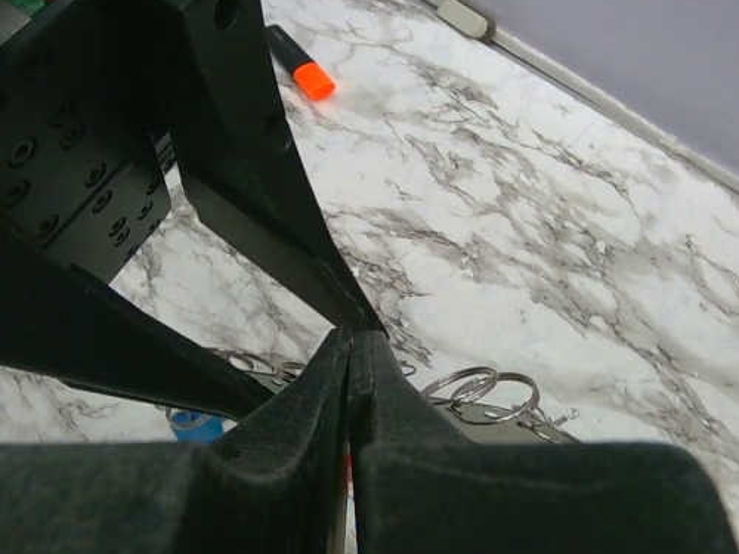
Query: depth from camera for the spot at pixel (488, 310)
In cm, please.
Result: Around 43.3 centimetres.
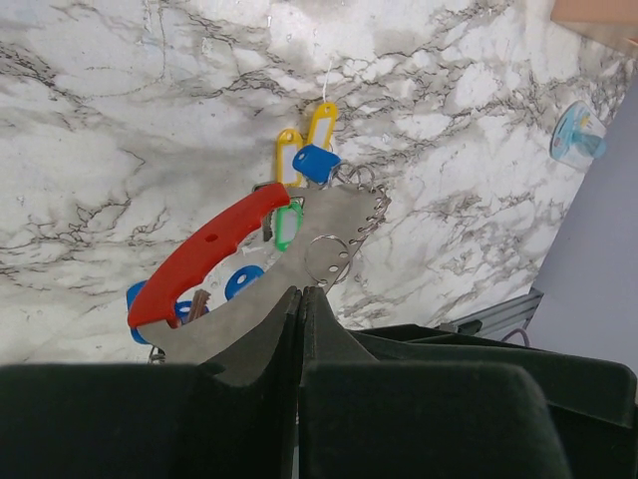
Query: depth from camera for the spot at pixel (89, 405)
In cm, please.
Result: Around 3.1 centimetres.
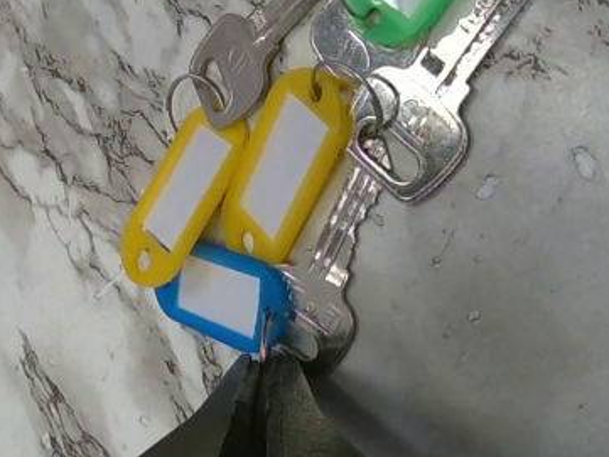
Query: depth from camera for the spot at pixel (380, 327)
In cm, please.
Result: Around 13.6 centimetres.
